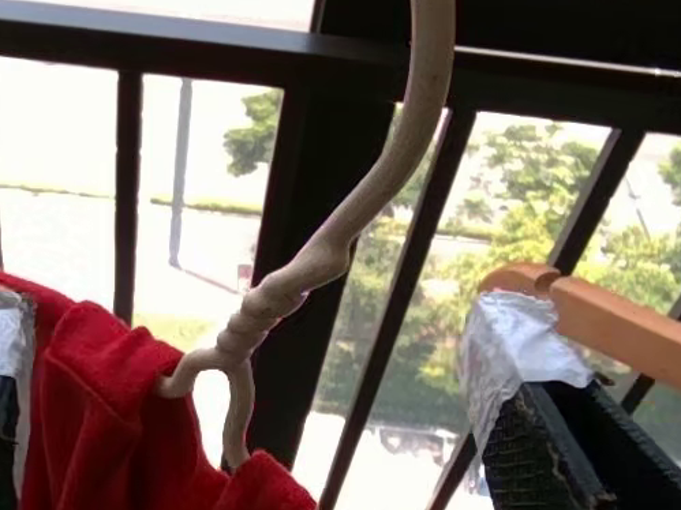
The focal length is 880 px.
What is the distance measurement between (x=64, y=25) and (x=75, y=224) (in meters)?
0.226

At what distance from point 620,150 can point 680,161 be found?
0.192ft

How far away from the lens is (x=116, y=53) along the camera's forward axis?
62.3 cm

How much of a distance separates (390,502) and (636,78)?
2.039 ft

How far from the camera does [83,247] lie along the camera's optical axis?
812 millimetres

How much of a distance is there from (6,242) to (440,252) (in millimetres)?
399

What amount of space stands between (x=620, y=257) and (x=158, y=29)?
0.443m

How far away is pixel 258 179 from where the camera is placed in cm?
78.8

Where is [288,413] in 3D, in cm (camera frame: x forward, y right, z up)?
(97.2, -5.8, -17.5)

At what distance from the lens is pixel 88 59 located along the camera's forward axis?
2.071 ft

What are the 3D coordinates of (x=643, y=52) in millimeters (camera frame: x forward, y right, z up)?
(661, 199, 134)

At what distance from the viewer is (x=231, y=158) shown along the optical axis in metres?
0.772

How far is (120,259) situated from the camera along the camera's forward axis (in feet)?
2.612

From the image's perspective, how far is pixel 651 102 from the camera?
2.144 feet

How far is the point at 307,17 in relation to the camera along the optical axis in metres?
0.665

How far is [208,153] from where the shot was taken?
76.2 centimetres

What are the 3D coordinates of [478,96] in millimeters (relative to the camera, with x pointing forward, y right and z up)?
(648, 90, 107)

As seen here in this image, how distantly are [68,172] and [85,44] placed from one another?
0.540 ft
